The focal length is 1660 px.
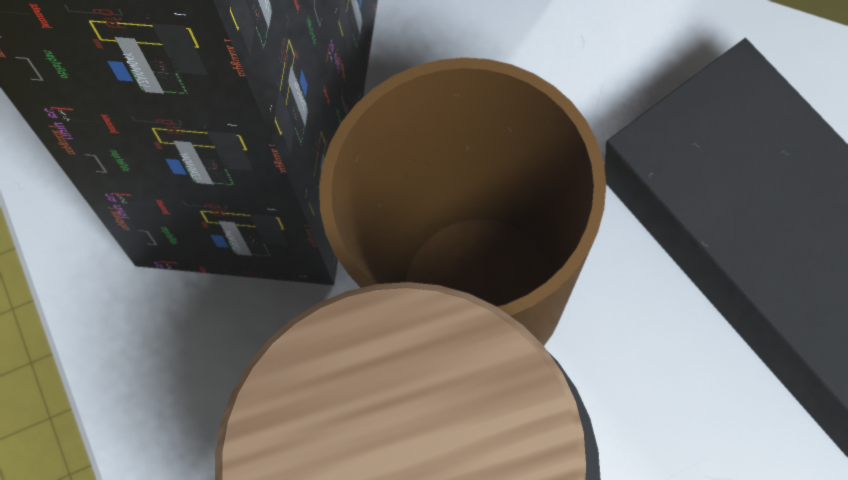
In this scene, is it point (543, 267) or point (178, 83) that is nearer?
point (178, 83)

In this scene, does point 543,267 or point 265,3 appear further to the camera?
point 543,267

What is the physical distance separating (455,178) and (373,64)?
0.065 m

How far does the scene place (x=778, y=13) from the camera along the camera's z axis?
1.663 feet

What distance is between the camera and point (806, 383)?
17.59 inches

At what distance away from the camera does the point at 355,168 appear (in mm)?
425

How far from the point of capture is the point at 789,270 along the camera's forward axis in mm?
446

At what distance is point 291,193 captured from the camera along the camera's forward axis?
419 mm

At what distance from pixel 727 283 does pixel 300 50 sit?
134 mm

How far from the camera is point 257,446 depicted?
0.342 m

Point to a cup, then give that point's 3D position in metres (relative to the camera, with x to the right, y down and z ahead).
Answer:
(467, 187), at (0.012, -0.015, 0.471)

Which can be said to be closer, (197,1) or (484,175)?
(197,1)

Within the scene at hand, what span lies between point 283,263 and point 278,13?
0.361 ft

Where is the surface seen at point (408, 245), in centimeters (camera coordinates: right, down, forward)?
(-0.4, 0.2, 47.8)

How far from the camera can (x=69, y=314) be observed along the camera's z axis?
0.493 m

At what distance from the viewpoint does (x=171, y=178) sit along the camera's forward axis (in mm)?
420

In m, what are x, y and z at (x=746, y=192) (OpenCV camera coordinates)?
(0.089, -0.013, 0.455)

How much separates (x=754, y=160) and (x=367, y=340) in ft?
0.513
